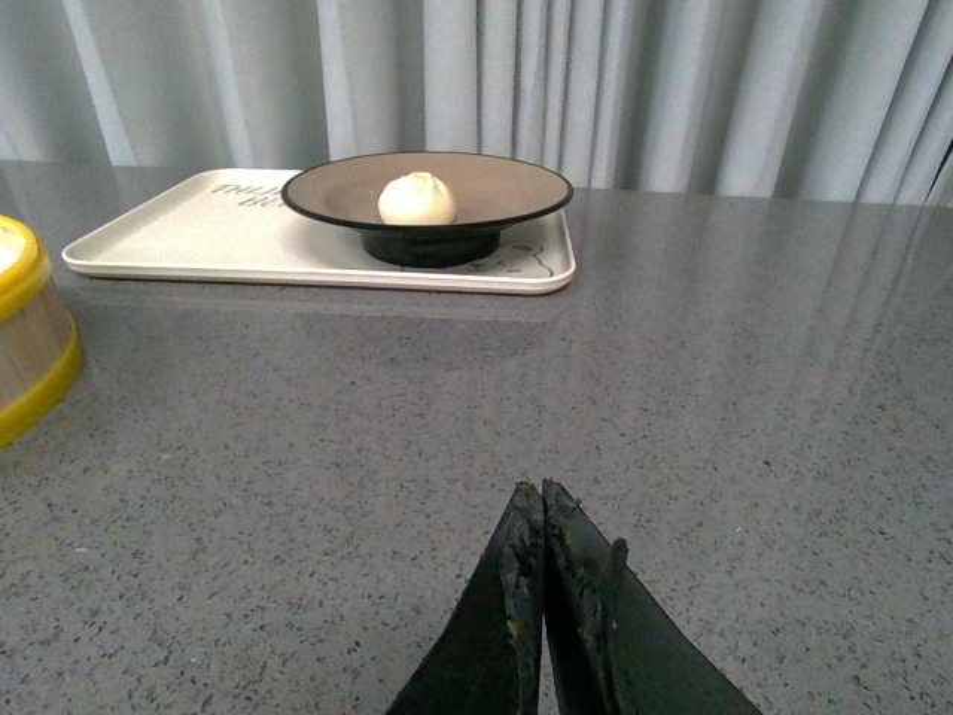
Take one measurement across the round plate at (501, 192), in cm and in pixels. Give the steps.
Real size ≈ 18.5 cm
Edge pixels: (292, 210), (557, 210)
Apparent size = 557 − 292 = 265 px
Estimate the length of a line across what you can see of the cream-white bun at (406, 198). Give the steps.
Real size ≈ 5.4 cm
Edge pixels: (380, 198), (453, 198)
Apparent size = 453 − 380 = 73 px
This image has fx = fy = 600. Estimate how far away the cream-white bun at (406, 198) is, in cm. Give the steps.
Distance = focal length × real size ÷ apparent size = 600 × 5.4 ÷ 73 = 44.4 cm
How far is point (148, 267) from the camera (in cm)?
41.7
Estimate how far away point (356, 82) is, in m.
0.636
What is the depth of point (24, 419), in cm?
27.6
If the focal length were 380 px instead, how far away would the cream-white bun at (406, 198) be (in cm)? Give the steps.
Distance = focal length × real size ÷ apparent size = 380 × 5.4 ÷ 73 = 28.1 cm
